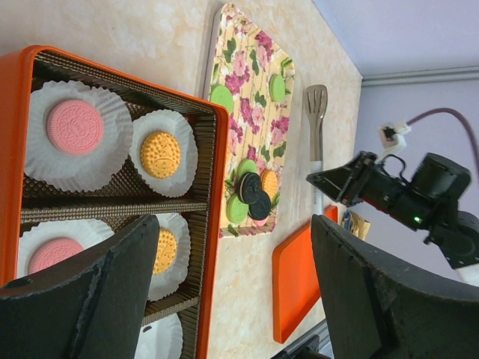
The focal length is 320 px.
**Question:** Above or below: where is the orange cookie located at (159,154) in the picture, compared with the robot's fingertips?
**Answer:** above

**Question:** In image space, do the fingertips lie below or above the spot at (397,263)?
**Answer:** above

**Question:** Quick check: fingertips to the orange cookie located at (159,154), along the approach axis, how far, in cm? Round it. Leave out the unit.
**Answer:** 15

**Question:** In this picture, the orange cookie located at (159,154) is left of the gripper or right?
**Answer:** left

